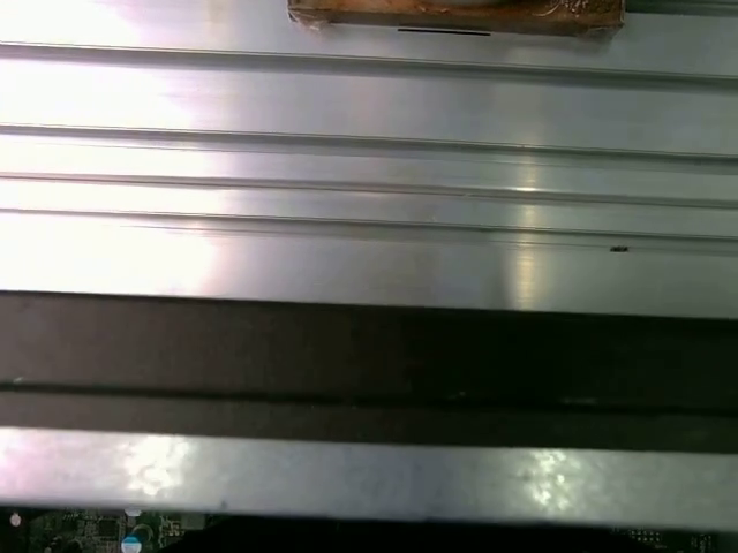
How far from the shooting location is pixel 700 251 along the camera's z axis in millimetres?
226

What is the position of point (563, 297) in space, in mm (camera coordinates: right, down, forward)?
(97, 8, 225)

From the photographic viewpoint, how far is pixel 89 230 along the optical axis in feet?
0.720

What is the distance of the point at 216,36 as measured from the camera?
0.218 meters

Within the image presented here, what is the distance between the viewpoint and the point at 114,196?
0.219 metres

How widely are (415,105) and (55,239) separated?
0.185 metres

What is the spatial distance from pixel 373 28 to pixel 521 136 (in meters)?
0.089

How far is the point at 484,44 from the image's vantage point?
220mm

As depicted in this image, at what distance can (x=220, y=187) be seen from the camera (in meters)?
0.221

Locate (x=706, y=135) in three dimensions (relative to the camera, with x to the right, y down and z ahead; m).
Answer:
(0.166, -0.071, 0.221)

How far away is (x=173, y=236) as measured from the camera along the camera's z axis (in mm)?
222

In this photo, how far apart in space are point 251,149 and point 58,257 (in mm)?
107

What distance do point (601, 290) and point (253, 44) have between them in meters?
0.208

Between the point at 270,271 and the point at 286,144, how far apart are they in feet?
0.202

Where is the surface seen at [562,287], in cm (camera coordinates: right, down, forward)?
(9.6, 0.3, 22.5)

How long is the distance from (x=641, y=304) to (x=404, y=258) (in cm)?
12.0

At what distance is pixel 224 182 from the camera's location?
0.221 meters

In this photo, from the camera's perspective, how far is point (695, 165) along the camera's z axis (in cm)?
22.3
